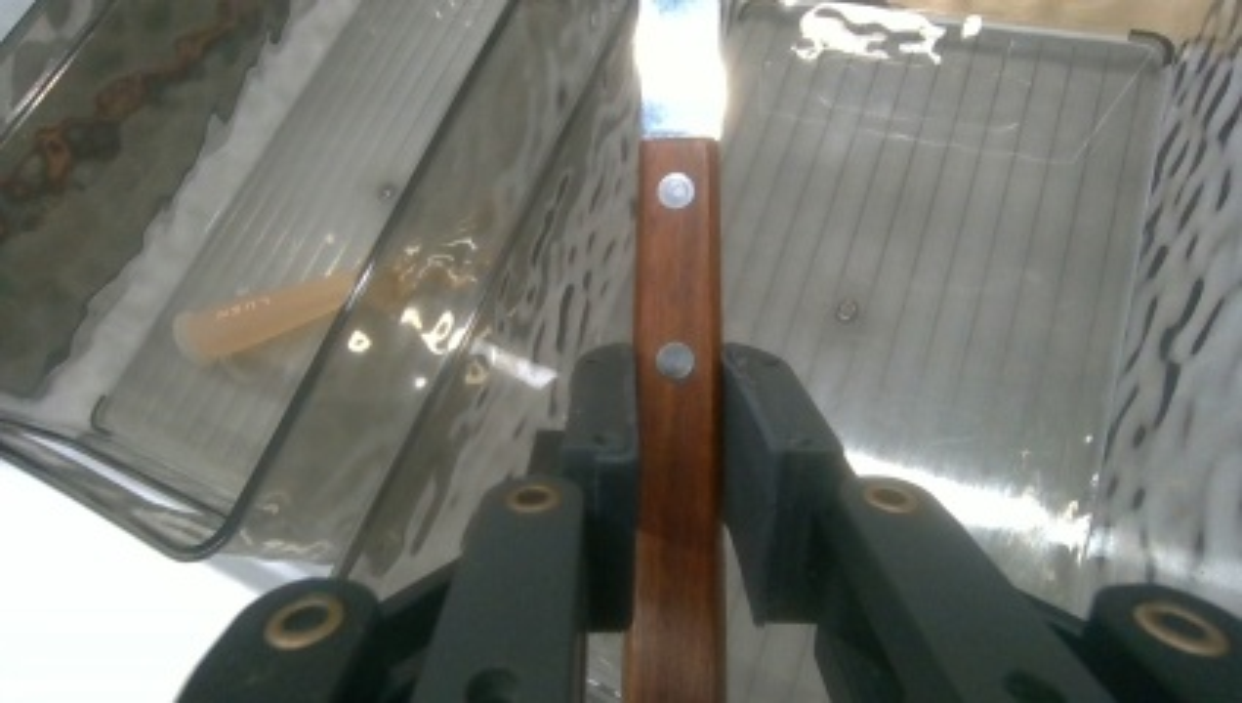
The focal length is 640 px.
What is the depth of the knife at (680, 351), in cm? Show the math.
Real size ≈ 1.2 cm
Endpoints: (637, 351), (719, 351)
Size in pixels = 719 - 637 = 82 px
Depth = focal length * real size / size in pixels = 640 * 1.2 / 82 = 9.4 cm
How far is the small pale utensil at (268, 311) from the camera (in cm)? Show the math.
Real size ≈ 1.7 cm
Endpoints: (262, 290), (276, 335)
Size in pixels = sqrt((276 - 262)^2 + (335 - 290)^2) = 47 px
Depth = focal length * real size / size in pixels = 640 * 1.7 / 47 = 23.1 cm
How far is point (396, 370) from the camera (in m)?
0.171
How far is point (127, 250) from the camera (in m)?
0.263
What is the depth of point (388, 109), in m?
0.276
